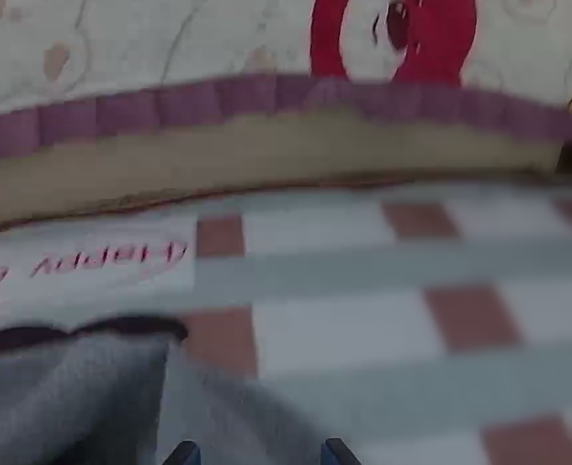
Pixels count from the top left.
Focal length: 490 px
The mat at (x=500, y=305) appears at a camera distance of 43.7 centimetres.
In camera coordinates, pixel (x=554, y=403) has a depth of 35.2 centimetres.
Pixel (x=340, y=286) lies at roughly 43.6 centimetres from the camera.
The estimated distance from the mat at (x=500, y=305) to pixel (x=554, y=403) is 11.0 centimetres.
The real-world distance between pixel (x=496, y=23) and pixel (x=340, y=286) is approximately 31.1 centimetres.
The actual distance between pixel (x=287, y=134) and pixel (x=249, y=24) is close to 12.3 centimetres.
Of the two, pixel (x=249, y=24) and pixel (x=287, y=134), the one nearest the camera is pixel (x=249, y=24).
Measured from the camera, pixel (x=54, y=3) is 42.1 centimetres away.
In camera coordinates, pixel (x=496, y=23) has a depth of 44.7 centimetres.
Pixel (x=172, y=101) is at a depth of 48.6 centimetres.
